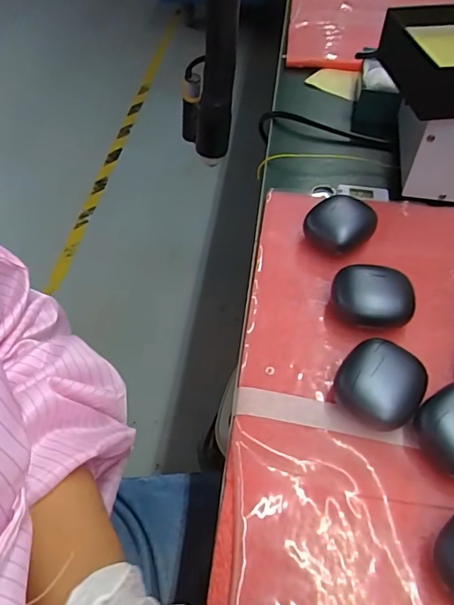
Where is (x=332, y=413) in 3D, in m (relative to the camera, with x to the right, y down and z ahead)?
(0.067, 0.071, 0.298)

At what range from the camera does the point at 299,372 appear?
0.317 meters

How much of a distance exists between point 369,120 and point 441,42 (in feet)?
0.393

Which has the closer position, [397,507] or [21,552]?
[21,552]

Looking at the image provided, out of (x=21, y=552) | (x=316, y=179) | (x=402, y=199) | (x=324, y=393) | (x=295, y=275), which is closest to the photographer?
(x=21, y=552)

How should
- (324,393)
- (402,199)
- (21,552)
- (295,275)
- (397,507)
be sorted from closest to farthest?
(21,552)
(397,507)
(324,393)
(295,275)
(402,199)

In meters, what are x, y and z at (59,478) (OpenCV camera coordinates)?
(-0.073, 0.077, 0.204)

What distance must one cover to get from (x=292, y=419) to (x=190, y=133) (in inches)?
13.26

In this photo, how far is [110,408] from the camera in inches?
10.27

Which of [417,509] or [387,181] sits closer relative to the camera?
[417,509]

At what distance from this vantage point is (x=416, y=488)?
0.272 metres

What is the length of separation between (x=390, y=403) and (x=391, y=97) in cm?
36.2

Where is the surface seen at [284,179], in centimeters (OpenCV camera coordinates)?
(5.8, -12.4, 47.3)

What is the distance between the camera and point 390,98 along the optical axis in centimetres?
49.8

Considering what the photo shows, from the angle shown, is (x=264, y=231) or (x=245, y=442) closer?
(x=245, y=442)

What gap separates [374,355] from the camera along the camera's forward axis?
11.41 inches

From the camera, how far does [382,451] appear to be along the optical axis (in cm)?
28.3

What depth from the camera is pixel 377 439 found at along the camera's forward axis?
288 millimetres

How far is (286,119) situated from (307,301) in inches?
10.43

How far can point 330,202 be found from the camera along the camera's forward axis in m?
0.384

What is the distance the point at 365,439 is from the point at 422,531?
5.7cm

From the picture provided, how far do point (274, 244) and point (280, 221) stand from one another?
2.8cm

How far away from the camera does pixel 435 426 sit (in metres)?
0.267
